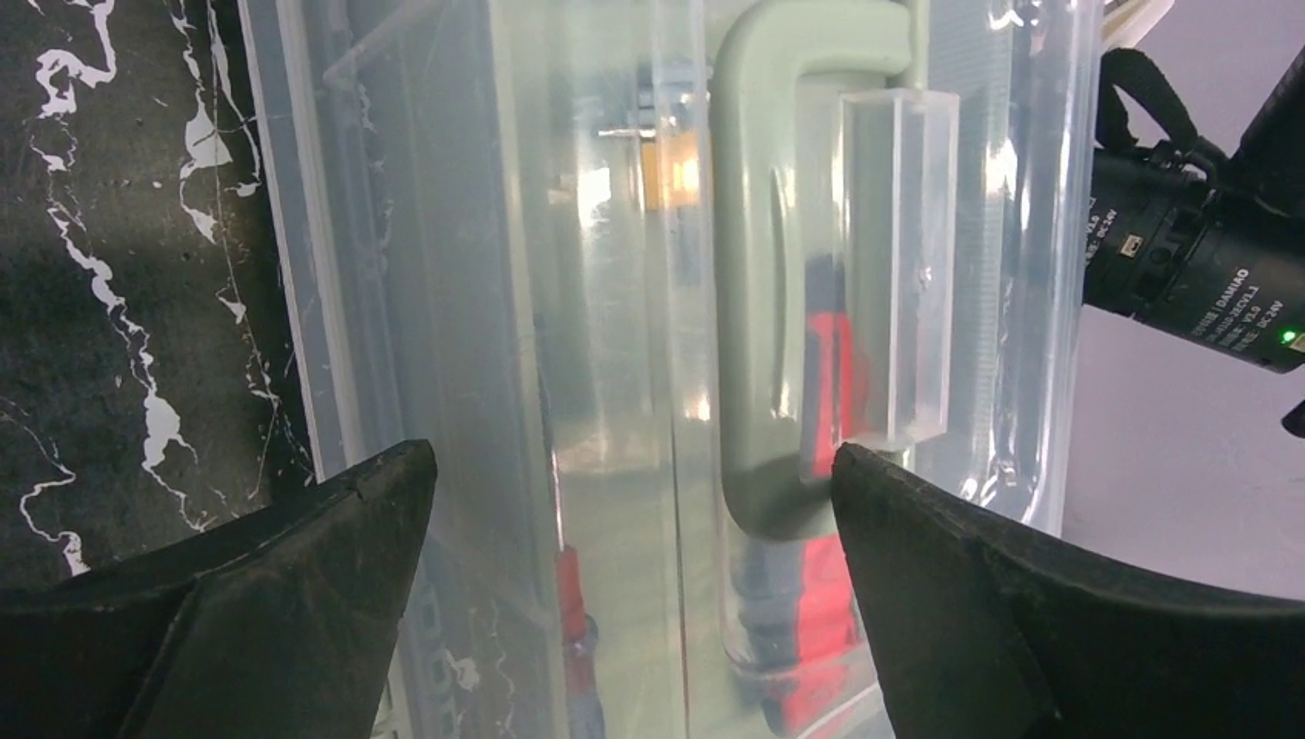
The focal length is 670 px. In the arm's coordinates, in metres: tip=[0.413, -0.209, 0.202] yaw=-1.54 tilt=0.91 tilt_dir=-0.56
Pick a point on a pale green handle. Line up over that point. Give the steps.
Pale green handle: at (794, 39)
Going straight down, the gripper lands at: (392, 362)
Offset right in the picture ≈ 0.022 m
Offset up in the picture ≈ 0.084 m
Picture right, in the arm's axes = (cos(yaw), sin(yaw)) = (cos(-1.54), sin(-1.54)) = (0.031, -1.000)
Picture up, in the arm's axes = (-sin(yaw), cos(yaw)) = (1.000, 0.031)
Move = offset right × picture right + offset up × picture up = 0.022 × (0.031, -1.000) + 0.084 × (1.000, 0.031) = (0.085, -0.019) m
Target = tip + move = (0.413, -0.209) + (0.085, -0.019) = (0.498, -0.228) m
Distance to move = √(0.085² + (-0.019)²) = 0.087 m
Lined up already (within 0.02 m)? 0.087 ≥ 0.02, so no
